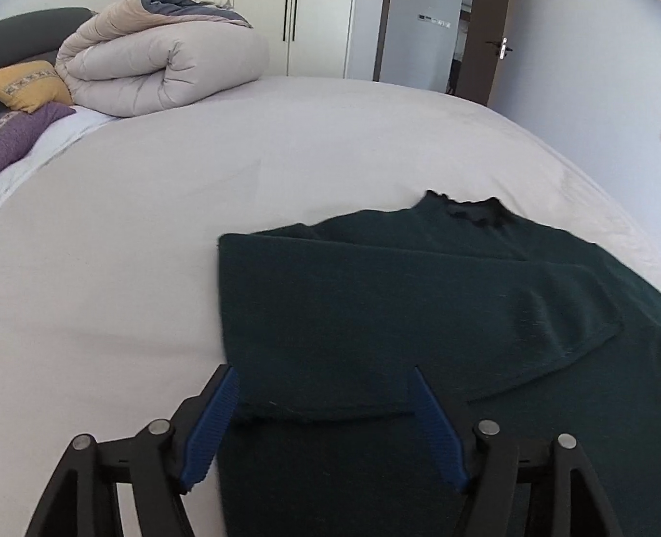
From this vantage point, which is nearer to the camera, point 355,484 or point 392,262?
point 355,484

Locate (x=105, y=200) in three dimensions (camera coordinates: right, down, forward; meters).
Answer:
(-0.280, -0.092, 0.283)

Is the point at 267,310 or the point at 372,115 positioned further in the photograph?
the point at 372,115

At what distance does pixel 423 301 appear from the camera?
19.4cm

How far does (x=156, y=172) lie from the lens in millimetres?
333

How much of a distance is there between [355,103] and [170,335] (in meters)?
0.706

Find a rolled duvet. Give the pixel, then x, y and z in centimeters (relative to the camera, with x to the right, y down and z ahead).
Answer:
(158, 66), at (-46.9, -57.8, 57.6)

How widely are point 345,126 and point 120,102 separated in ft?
2.315

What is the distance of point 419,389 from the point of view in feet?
0.320

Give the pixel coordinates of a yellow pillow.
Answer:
(28, 84)

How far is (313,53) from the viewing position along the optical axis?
1.631 metres

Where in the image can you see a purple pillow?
(4, 141)

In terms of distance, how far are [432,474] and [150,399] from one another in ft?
0.517

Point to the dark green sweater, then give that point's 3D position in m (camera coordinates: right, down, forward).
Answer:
(419,302), at (0.060, 0.022, 0.192)

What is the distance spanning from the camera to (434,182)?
35.3 cm

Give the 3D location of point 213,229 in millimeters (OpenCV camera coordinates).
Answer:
(-104, -36, 246)

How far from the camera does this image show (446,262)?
226mm

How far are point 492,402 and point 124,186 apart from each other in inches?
17.45

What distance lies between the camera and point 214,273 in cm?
20.8

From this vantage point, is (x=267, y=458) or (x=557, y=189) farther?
(x=557, y=189)

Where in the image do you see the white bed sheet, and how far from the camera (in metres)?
(129, 244), 0.225 metres

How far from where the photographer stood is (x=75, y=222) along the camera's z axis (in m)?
0.251
